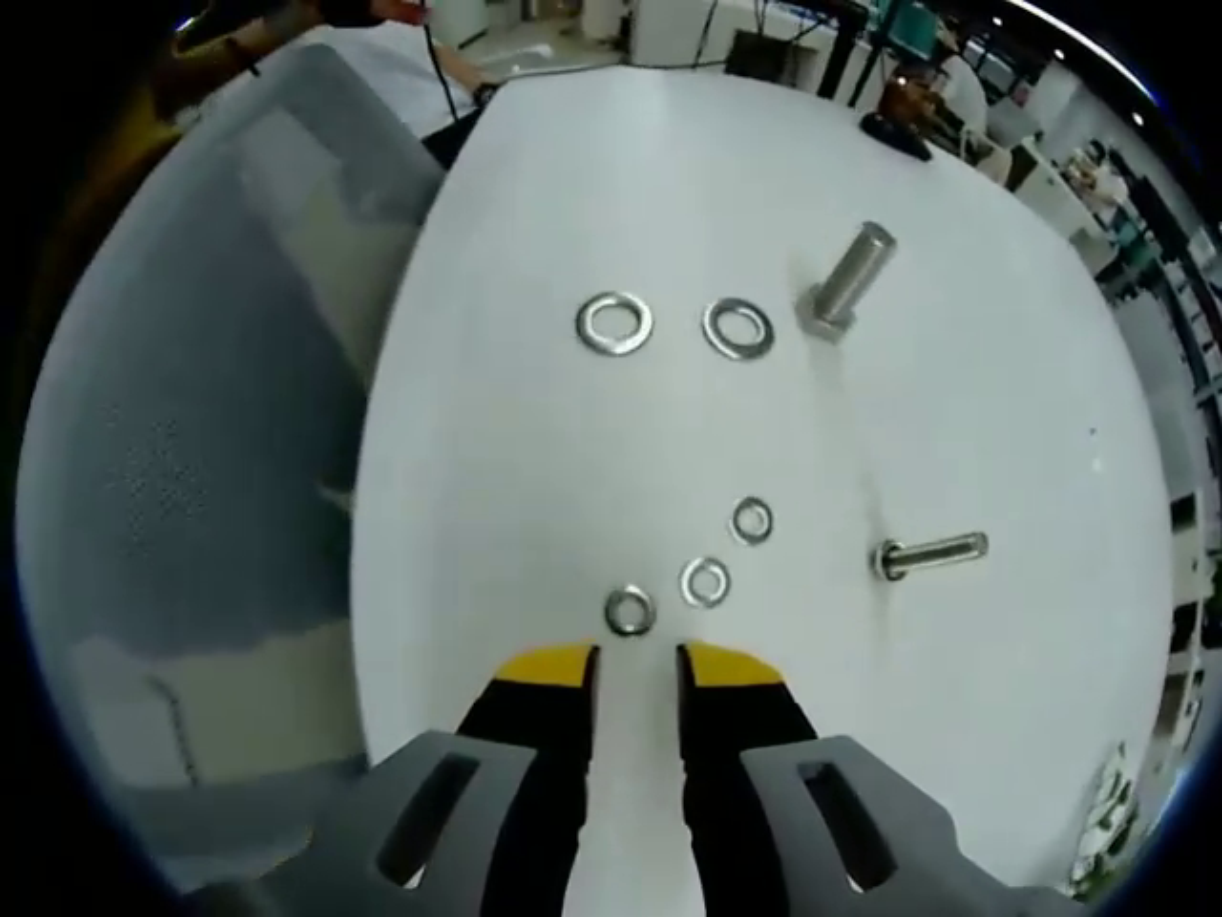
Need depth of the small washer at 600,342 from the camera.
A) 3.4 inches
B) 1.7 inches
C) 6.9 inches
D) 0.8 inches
C) 6.9 inches

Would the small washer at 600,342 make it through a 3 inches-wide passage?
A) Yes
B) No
A) Yes

